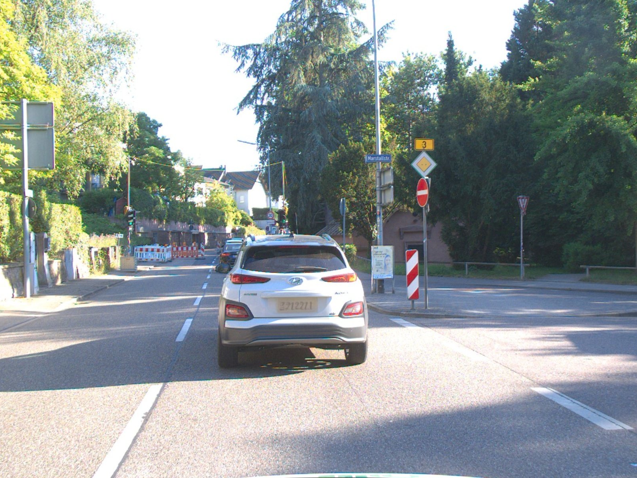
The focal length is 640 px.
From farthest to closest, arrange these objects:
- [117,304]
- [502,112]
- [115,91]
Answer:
[502,112] > [115,91] > [117,304]

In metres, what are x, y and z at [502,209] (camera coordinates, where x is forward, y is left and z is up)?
(26.40, -7.62, 1.15)

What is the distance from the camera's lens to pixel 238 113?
5891cm

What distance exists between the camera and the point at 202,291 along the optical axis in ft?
67.2

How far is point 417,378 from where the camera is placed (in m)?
7.09

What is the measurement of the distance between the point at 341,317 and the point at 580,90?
22.0m

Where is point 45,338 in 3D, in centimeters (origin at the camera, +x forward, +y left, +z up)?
(1101, 461, -161)

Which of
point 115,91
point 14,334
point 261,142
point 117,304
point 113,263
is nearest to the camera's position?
point 14,334

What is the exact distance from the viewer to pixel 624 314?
1354cm

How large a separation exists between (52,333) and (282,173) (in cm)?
4131

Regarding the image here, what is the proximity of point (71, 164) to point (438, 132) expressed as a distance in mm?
15326

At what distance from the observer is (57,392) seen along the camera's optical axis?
6.87 meters

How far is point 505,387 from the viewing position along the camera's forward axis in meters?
6.67

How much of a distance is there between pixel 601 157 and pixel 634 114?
232 cm

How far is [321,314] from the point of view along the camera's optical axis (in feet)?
22.9

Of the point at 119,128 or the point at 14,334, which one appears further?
the point at 119,128

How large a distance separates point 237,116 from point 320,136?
448 inches

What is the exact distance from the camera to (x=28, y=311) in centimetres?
1635

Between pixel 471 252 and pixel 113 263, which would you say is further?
pixel 113 263

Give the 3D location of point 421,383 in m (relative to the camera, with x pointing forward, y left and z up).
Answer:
(6.79, -1.09, -1.46)

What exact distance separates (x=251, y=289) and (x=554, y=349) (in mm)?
4666

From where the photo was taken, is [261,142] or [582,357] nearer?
[582,357]

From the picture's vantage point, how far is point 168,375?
7.44 metres
